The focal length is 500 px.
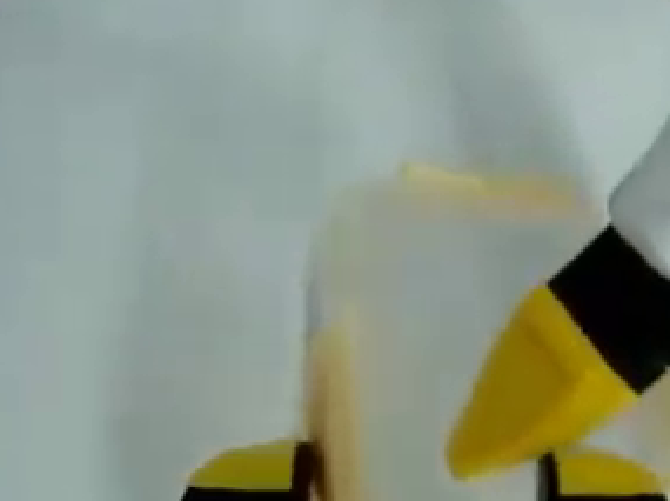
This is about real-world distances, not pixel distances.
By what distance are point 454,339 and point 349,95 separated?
152 millimetres

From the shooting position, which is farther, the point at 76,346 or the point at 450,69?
the point at 450,69

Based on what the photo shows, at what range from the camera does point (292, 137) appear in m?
0.255

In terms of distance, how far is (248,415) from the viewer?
0.599 ft

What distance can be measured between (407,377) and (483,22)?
29.2cm

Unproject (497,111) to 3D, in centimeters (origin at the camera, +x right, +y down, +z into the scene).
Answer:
(10.1, -8.8, 29.6)

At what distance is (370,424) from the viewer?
188mm

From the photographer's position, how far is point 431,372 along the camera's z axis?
0.663 ft

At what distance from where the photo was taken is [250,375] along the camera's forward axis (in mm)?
191

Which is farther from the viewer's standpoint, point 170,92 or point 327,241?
point 170,92

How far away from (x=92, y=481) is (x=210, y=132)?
0.173 meters

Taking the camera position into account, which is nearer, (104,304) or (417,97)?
(104,304)

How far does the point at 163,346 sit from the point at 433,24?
0.943 ft

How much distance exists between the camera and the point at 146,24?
286mm

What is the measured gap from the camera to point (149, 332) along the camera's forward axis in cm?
19.2

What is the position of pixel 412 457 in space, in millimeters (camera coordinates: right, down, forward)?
(28, 82, 183)

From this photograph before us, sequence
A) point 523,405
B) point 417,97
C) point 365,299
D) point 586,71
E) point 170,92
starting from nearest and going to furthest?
point 523,405 → point 365,299 → point 170,92 → point 417,97 → point 586,71

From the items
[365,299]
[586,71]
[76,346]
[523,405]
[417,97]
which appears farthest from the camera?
[586,71]

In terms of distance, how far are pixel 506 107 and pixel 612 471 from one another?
0.858 feet

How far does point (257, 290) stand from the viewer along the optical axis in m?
0.210

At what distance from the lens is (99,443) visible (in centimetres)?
16.6

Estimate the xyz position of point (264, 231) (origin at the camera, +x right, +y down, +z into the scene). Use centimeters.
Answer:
(-3.2, -0.8, 22.4)

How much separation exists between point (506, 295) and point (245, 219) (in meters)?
0.127
